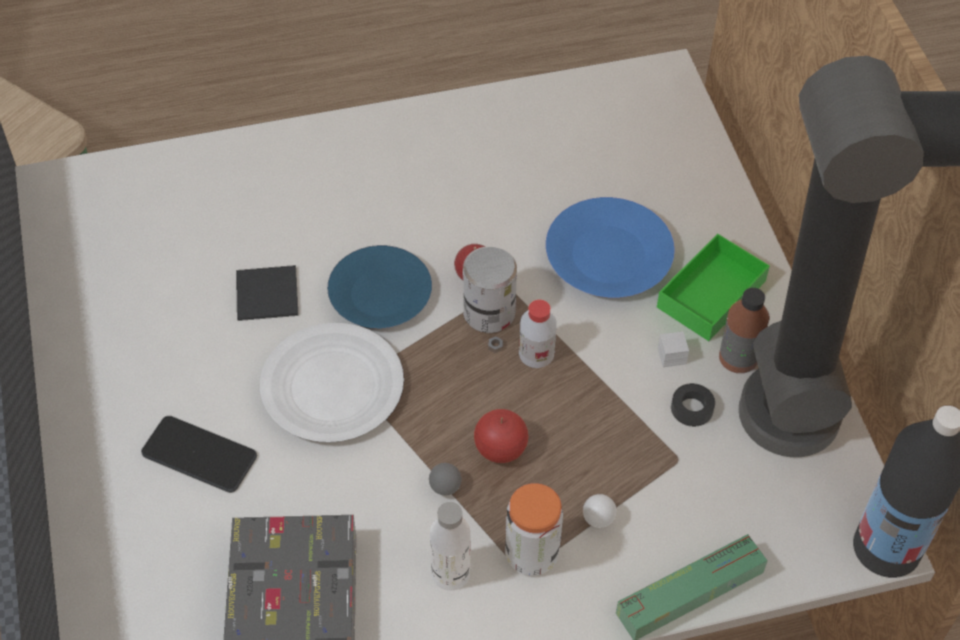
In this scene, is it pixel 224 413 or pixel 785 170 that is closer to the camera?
pixel 224 413

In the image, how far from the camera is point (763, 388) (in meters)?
2.041

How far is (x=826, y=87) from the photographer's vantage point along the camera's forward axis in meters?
1.583

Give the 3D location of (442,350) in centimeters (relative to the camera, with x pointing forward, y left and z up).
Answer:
(211.4, 5.3, -4.3)

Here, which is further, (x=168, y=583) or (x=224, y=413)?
(x=224, y=413)

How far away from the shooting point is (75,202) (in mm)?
2272

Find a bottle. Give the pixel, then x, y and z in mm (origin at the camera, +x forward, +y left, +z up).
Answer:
(450, 548), at (1809, 35, -274)

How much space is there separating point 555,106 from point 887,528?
90.1cm

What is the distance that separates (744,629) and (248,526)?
1.047 metres

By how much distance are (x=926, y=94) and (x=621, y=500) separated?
0.672m

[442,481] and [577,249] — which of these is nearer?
[442,481]

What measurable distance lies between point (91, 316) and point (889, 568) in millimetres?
1142

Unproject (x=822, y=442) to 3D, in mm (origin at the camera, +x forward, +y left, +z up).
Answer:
(1997, -454, -162)

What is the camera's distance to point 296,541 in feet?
6.138

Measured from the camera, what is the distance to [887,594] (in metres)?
2.220

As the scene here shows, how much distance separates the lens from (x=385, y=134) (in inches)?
92.87

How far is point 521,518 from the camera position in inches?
71.50

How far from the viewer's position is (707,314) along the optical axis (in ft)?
7.064
